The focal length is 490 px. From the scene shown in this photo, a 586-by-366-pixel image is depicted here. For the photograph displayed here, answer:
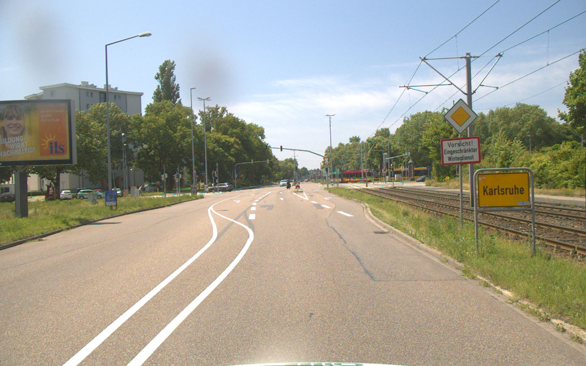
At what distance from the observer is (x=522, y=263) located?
7851 mm

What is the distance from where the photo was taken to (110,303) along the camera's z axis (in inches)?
245

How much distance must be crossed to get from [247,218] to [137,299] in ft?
44.6

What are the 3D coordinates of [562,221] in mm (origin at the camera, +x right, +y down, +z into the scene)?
(8280, 1246, 15385)

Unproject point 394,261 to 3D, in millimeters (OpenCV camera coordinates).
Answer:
(1798, 1457, 9207)

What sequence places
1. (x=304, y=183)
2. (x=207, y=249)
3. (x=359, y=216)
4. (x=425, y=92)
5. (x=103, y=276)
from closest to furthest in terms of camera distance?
(x=103, y=276) → (x=207, y=249) → (x=359, y=216) → (x=425, y=92) → (x=304, y=183)

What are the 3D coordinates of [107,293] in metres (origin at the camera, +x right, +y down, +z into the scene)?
(-2.66, 1.52, 6.89)

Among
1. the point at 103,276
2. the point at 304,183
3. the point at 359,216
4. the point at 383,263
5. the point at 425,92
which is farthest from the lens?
the point at 304,183

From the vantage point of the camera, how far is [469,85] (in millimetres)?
24683

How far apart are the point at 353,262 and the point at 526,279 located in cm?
334

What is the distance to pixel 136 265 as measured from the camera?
30.8 ft

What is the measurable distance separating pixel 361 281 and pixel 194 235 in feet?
26.5

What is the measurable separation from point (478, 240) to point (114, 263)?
7.15 metres

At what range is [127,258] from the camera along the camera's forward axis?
34.3 feet

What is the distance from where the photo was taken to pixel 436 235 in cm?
1142

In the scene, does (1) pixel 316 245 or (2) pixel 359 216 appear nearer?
(1) pixel 316 245

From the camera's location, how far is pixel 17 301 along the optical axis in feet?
21.6

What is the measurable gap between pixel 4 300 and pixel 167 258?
3.66 meters

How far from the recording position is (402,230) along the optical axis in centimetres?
1384

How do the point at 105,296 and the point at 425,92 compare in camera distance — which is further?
the point at 425,92

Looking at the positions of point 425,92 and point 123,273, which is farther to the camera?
point 425,92

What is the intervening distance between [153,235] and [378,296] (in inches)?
404

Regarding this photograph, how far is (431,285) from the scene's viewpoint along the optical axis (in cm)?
724
